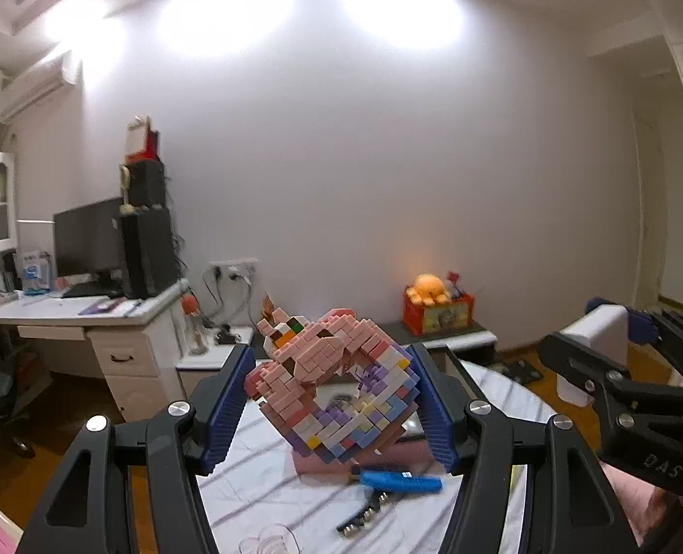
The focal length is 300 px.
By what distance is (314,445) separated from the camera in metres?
0.08

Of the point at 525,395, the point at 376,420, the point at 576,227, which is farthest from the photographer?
the point at 576,227

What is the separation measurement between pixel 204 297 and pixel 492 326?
5.556ft

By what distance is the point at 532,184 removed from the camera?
1557mm

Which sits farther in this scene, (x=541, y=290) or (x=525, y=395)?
(x=541, y=290)

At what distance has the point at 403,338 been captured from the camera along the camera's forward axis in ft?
4.54

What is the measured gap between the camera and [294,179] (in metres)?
1.36

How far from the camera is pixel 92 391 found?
55.06 inches

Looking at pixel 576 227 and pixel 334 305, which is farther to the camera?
pixel 576 227

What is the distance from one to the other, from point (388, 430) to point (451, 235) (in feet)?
5.24

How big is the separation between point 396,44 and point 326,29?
0.39 meters

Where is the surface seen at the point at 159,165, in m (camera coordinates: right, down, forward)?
(-0.822, -0.504, 1.111)

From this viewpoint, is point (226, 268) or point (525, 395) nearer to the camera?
point (525, 395)

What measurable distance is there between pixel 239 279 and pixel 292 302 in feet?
0.94

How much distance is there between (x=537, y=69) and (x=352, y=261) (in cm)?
192.4

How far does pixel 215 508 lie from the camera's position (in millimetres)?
256

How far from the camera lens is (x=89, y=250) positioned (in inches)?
43.67

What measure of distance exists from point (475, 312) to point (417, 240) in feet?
1.95

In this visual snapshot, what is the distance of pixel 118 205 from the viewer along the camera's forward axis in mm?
1102

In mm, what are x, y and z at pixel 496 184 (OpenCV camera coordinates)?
(906, -530, 1518)

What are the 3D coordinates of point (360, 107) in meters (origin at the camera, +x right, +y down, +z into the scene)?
(0.105, -0.844, 1.326)

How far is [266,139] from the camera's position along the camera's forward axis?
1.30m

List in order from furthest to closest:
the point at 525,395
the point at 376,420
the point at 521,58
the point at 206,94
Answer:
the point at 521,58
the point at 206,94
the point at 525,395
the point at 376,420
